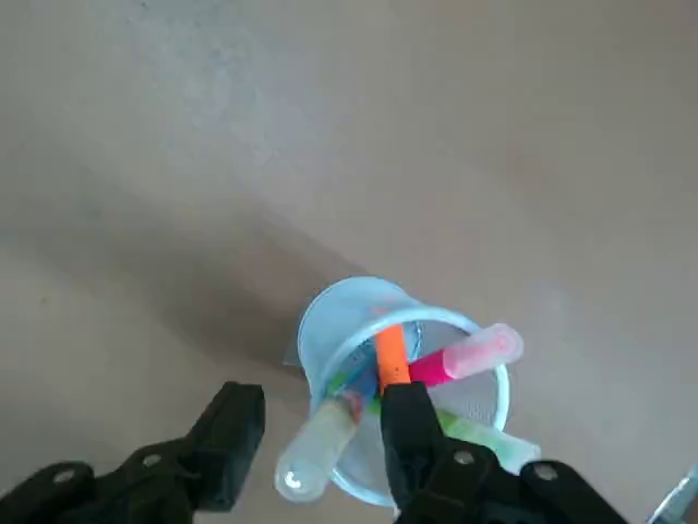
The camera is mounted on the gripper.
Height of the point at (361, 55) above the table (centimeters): 0
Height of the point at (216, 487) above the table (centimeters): 15
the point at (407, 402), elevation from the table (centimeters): 14
